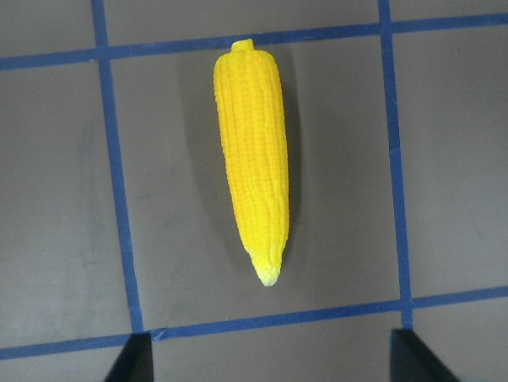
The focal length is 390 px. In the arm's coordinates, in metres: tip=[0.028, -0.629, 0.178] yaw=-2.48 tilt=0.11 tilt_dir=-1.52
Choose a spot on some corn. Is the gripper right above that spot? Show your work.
Corn: at (254, 156)
Going straight down, the gripper lands at: (242, 262)
Offset right in the image ≈ 0.007 m
Offset up in the image ≈ 0.087 m
Image right, in the arm's axes = (cos(yaw), sin(yaw)) = (cos(-2.48), sin(-2.48)) = (-0.789, -0.614)
Image up, in the arm's axes = (-sin(yaw), cos(yaw)) = (0.614, -0.789)
Move = offset right * image right + offset up * image up = 0.007 * (-0.789, -0.614) + 0.087 * (0.614, -0.789) = (0.048, -0.073) m
New position = tip + move = (0.028, -0.629) + (0.048, -0.073) = (0.076, -0.702) m
Distance to move = sqrt(0.048^2 + (-0.073)^2) = 0.087 m
Lined up (within 0.02 m)? 0.087 >= 0.02, so no
